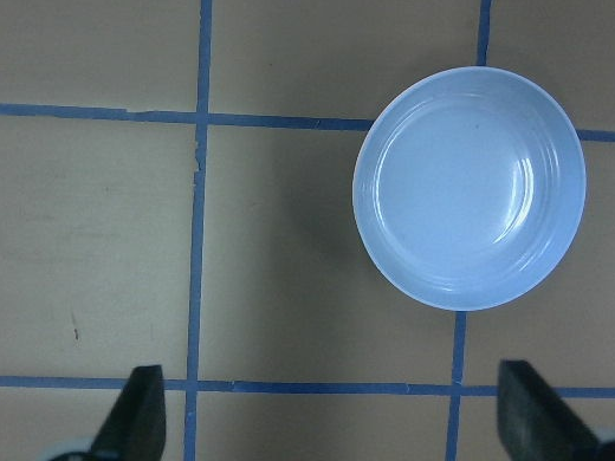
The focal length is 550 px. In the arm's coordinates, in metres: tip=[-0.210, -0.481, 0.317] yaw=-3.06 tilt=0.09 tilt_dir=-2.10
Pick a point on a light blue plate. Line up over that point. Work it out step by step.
Light blue plate: pixel (468, 186)
Where the gripper would land: (282, 231)
Offset right in the picture: about 0.167 m
Offset up in the picture: about 0.037 m
Picture right, in the arm's axes = (cos(yaw), sin(yaw)) = (cos(-3.06), sin(-3.06)) = (-0.997, -0.082)
Picture up, in the arm's axes = (-sin(yaw), cos(yaw)) = (0.082, -0.997)
Move = offset right * picture right + offset up * picture up = 0.167 * (-0.997, -0.082) + 0.037 * (0.082, -0.997) = (-0.163, -0.051) m
New position = tip + move = (-0.210, -0.481) + (-0.163, -0.051) = (-0.373, -0.532) m
Distance to move = sqrt((-0.163)^2 + (-0.051)^2) = 0.171 m
Lined up before the move (within 0.02 m)? 0.171 >= 0.02, so no
